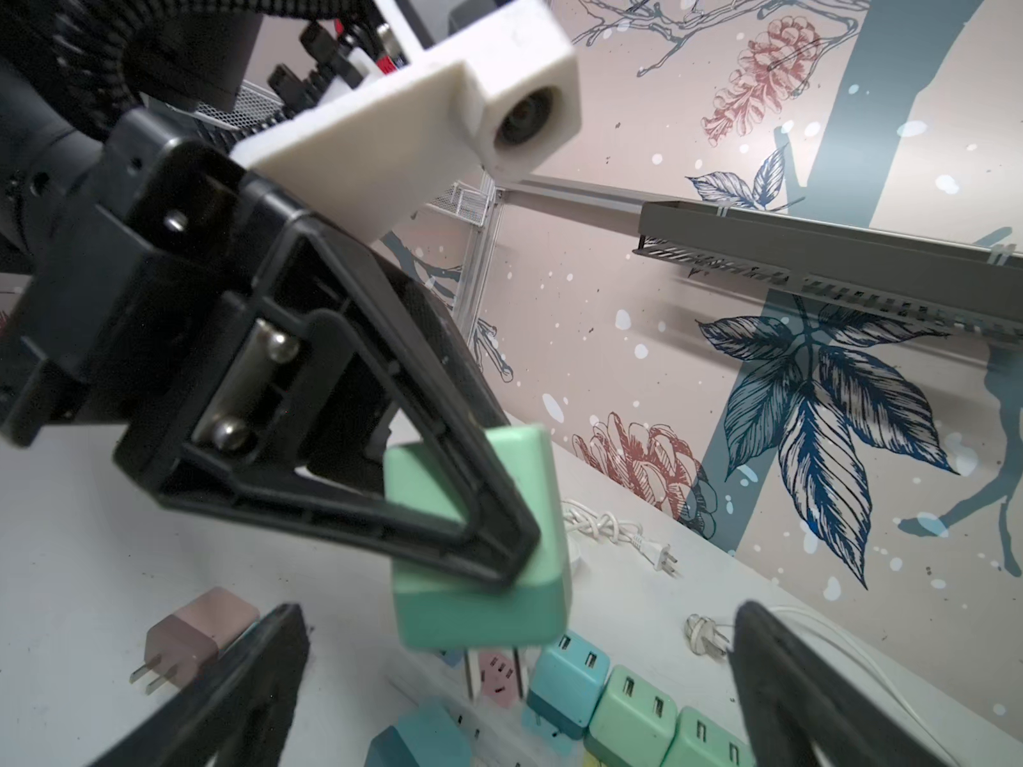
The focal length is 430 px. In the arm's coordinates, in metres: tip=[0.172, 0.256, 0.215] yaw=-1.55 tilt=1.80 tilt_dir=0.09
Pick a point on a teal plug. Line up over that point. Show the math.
Teal plug: at (630, 736)
Going straight down, the gripper lands at: (514, 622)
Error right in the picture: about 0.110 m
Error up in the picture: about 0.114 m, ignoring height (the point only appears below the landing spot because of the viewpoint)
Picture right, in the arm's axes = (cos(yaw), sin(yaw)) = (cos(-1.55), sin(-1.55)) = (0.021, -1.000)
Picture up, in the arm's axes = (-sin(yaw), cos(yaw)) = (1.000, 0.021)
Move = error right * picture right + error up * picture up = 0.110 * (0.021, -1.000) + 0.114 * (1.000, 0.021) = (0.116, -0.108) m
New position = tip + move = (0.172, 0.256) + (0.116, -0.108) = (0.288, 0.148) m
Distance to move = sqrt(0.116^2 + (-0.108)^2) = 0.158 m
Lined up already (within 0.02 m)? 0.158 >= 0.02, so no
